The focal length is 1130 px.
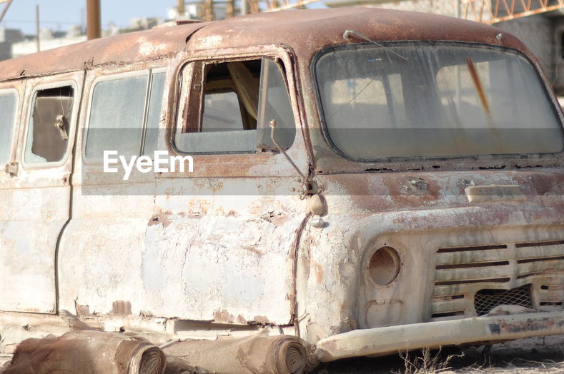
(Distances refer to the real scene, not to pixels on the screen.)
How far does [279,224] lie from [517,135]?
161 cm

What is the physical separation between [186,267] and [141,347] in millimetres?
604

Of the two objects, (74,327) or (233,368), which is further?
(74,327)

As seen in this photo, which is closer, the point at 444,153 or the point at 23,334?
the point at 444,153

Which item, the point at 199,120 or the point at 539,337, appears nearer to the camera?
the point at 199,120

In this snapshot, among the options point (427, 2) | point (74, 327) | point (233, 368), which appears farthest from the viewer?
point (427, 2)

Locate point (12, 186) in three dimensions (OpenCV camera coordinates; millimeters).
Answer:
(-1848, -1, 7645)

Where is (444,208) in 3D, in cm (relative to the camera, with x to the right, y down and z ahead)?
(86, 11, 602)

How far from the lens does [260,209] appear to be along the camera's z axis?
6.11 metres

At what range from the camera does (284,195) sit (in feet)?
19.8

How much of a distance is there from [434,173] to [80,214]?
91.2 inches

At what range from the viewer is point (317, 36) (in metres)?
6.25

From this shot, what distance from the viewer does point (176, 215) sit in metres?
6.48

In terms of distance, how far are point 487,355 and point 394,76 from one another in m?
1.81

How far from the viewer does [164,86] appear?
6.64 metres

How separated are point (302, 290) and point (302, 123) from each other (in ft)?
2.98

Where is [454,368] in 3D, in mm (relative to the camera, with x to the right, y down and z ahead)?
(952, 1007, 6326)

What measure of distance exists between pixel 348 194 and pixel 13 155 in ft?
9.41

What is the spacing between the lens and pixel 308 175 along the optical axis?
5.97 metres

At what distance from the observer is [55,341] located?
20.7 feet

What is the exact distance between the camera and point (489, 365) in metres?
6.44

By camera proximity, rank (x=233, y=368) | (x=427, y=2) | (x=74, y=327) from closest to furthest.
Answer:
1. (x=233, y=368)
2. (x=74, y=327)
3. (x=427, y=2)

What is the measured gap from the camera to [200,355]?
6.01 meters
